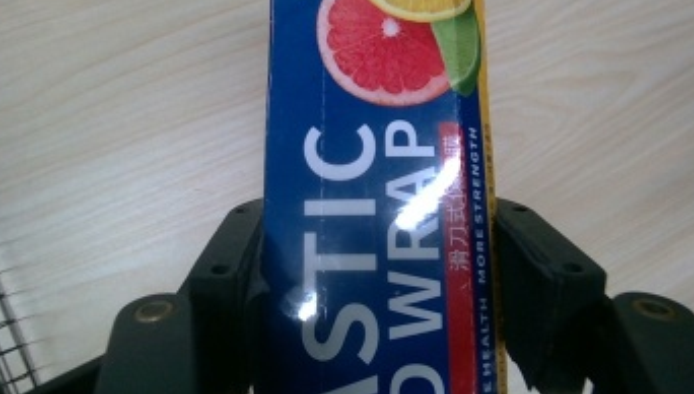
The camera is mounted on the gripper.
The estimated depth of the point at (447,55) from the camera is 8.6 cm.
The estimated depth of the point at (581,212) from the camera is 27.3 cm.
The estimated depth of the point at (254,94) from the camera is 24.4 cm.
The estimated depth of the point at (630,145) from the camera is 28.5 cm.
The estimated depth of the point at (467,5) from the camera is 8.9 cm.
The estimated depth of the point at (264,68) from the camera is 25.2 cm.
